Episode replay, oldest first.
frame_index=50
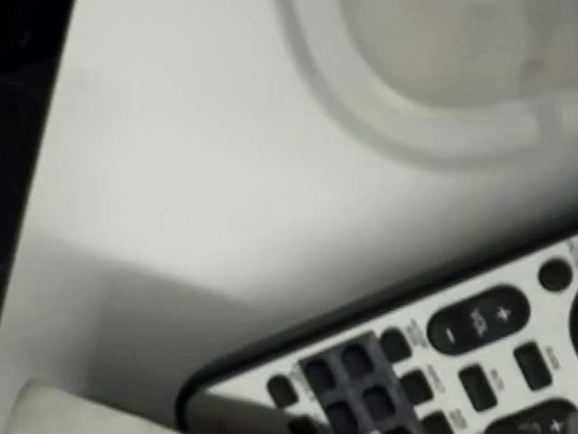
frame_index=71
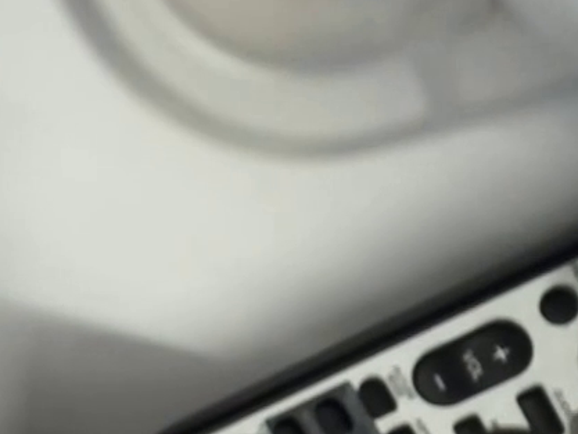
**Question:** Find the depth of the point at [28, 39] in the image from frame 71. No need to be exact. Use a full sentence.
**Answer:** The depth of the point at [28, 39] in the image from frame 71 is 185 mm.

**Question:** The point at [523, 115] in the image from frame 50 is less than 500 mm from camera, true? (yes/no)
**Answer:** yes

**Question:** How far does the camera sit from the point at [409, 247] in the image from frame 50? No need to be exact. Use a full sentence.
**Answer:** The depth of the point at [409, 247] in the image from frame 50 is 212 mm.

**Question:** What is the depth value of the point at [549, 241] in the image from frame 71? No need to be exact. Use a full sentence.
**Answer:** Looking through the camera, the point at [549, 241] in the image from frame 71 is about 175 mm away.

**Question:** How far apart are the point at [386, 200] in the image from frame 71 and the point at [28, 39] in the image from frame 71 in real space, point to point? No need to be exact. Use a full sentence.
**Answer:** The segment joining the point at [386, 200] in the image from frame 71 and the point at [28, 39] in the image from frame 71 has a length of 66 mm.

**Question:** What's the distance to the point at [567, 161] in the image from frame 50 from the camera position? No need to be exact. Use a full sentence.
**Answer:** Looking through the camera, the point at [567, 161] in the image from frame 50 is about 201 mm away.

